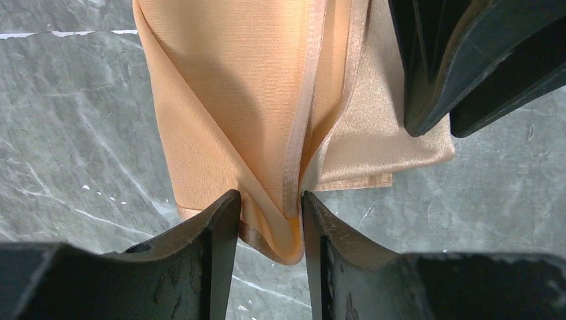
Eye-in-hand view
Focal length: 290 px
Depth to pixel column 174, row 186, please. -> about 16.5cm
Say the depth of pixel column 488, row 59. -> about 8.2cm
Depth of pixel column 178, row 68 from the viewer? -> about 14.6cm
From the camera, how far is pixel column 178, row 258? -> about 6.6cm
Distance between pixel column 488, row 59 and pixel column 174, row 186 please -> about 15.4cm
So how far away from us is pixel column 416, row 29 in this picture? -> about 11.8cm
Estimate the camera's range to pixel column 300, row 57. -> about 13.7cm
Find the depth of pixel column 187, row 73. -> about 14.7cm
